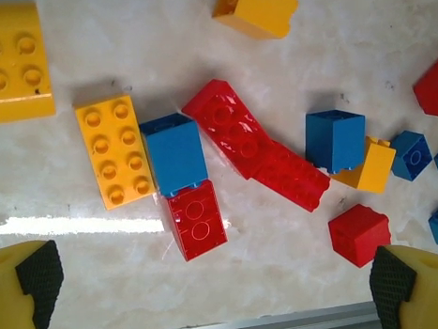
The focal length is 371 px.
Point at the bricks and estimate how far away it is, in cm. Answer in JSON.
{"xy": [199, 220], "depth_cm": 24.2}
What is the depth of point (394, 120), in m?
0.338
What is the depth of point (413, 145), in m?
0.320
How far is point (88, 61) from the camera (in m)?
0.217
